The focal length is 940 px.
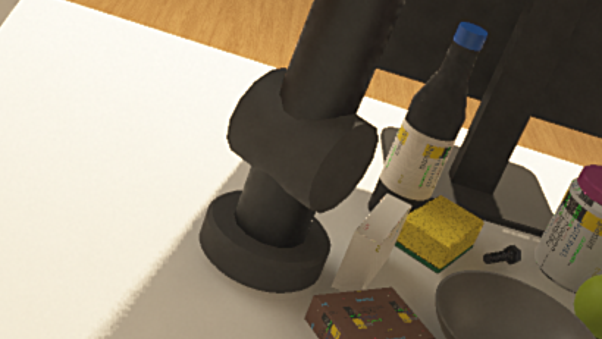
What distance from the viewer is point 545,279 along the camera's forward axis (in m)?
1.040

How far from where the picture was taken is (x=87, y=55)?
1148 millimetres

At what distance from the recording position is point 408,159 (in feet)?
3.255

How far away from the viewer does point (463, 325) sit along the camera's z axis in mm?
901

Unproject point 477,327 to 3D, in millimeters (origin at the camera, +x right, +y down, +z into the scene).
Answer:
(169, 151, 908)

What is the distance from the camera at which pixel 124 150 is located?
3.230 feet

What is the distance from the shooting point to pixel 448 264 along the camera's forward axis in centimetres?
99.2

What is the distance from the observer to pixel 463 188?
114.5cm

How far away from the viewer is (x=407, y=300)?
91.8 cm

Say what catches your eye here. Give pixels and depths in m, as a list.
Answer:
- bottle (430, 125): 0.970 m
- bowl (519, 335): 0.918 m
- jar (593, 226): 0.993 m

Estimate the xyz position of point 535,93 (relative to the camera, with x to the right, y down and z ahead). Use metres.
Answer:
(0.271, -0.088, 1.090)
